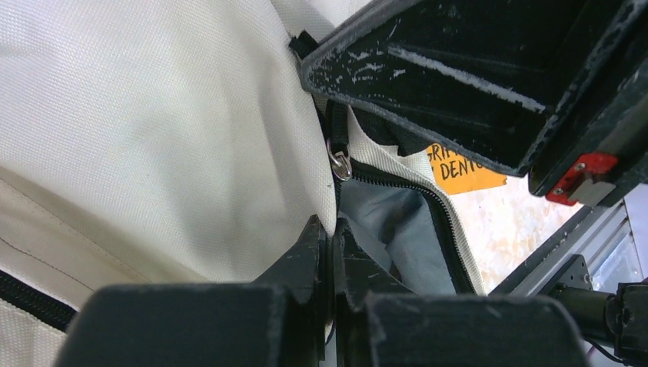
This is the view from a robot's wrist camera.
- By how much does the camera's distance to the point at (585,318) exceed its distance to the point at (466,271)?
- approx. 23.1 cm
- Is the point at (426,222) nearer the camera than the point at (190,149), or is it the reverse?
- the point at (190,149)
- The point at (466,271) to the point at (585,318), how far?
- approx. 35.6 cm
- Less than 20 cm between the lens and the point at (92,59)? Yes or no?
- yes
